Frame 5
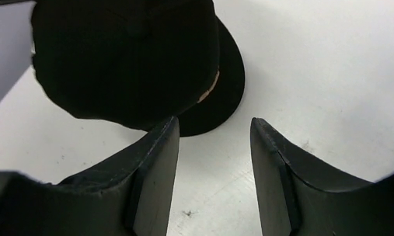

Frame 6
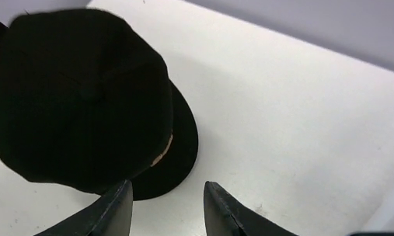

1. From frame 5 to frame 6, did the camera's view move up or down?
up
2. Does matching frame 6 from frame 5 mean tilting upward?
yes
